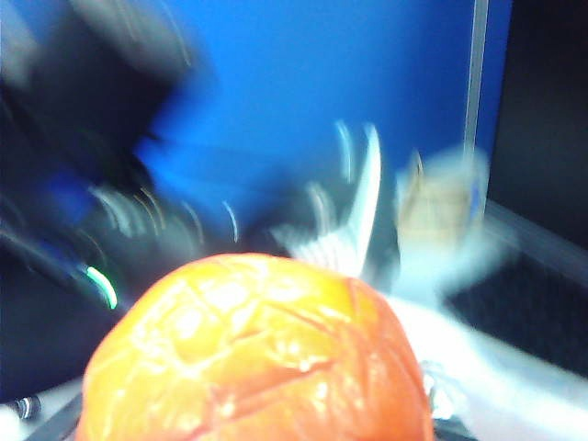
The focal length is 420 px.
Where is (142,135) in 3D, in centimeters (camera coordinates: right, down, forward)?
(-6.1, -3.3, 16.3)

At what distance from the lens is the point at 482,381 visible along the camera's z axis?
0.42 meters

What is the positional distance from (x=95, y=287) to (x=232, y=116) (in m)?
0.37

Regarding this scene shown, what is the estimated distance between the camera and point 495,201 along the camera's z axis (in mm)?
388

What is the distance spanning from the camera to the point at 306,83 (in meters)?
0.53

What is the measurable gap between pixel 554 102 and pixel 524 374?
252 millimetres

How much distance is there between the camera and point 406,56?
0.57 metres

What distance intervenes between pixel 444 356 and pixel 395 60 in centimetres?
38.1

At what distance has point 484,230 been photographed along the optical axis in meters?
0.57

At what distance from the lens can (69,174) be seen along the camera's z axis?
160 mm

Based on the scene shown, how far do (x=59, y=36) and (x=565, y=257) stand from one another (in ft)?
1.24

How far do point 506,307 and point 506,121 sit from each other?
0.21 metres

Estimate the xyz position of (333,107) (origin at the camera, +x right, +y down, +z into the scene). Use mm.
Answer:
(47, -151, 567)

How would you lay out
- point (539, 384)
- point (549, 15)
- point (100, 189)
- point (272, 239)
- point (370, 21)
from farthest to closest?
point (370, 21)
point (539, 384)
point (549, 15)
point (100, 189)
point (272, 239)

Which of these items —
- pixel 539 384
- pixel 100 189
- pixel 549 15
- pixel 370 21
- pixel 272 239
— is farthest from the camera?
pixel 370 21

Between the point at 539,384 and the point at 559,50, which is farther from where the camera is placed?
the point at 539,384

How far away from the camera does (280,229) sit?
5.08 inches

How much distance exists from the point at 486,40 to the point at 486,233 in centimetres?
26.7

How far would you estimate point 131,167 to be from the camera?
175 mm

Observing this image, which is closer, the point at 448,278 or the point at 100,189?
the point at 100,189

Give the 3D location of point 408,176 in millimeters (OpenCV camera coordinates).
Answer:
(178, -69, 684)

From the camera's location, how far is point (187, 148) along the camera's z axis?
514 mm

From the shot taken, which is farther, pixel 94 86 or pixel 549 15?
pixel 549 15
